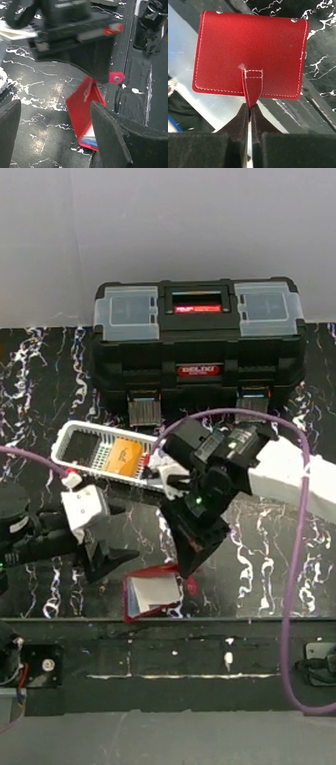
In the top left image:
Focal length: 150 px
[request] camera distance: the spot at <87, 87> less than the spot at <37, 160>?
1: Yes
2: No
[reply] 1
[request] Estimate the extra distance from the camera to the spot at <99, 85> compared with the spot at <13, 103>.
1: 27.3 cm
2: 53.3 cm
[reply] 1
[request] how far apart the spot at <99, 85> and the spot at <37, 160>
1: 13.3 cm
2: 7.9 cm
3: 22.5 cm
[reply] 3
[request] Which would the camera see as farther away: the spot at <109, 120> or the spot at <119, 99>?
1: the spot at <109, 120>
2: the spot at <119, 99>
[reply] 2
